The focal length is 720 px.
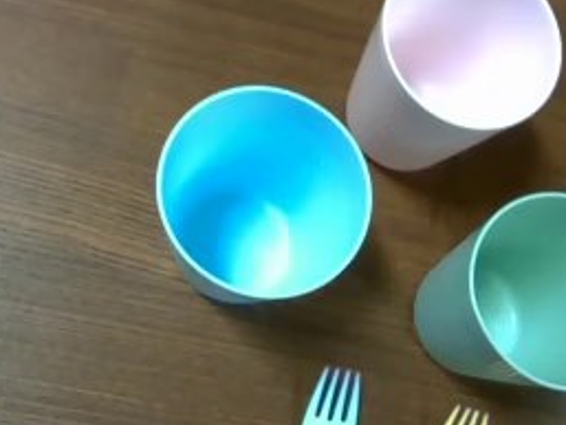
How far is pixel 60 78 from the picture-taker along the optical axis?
0.338 metres

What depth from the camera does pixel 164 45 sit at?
0.353 metres

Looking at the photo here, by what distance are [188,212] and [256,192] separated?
0.033 metres

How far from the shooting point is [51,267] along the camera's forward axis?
1.028ft

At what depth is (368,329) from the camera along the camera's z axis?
0.335 metres

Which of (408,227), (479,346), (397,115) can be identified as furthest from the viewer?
(408,227)

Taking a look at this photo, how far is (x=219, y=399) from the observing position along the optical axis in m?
0.312

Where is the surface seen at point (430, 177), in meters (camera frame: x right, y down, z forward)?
(0.074, -0.017, 0.363)

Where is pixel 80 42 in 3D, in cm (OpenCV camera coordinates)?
(-9.5, -7.9, 34.5)

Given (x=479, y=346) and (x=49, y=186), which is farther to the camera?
(x=49, y=186)

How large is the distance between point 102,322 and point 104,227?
0.043m

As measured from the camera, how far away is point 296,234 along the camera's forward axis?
0.328 m

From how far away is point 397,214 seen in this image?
13.93 inches

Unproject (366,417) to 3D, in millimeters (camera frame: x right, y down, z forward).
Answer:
(39, 95, 323)

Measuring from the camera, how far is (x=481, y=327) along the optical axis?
25.8cm

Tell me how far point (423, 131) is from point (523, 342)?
120 mm

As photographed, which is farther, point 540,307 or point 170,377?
point 540,307

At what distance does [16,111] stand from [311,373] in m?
0.179

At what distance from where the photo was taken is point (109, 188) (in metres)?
0.328

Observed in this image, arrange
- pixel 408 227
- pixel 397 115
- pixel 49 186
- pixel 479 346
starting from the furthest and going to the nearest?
pixel 408 227
pixel 49 186
pixel 397 115
pixel 479 346

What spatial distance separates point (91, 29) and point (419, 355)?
21.9 cm

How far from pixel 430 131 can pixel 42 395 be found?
196mm

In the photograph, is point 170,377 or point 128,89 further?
point 128,89
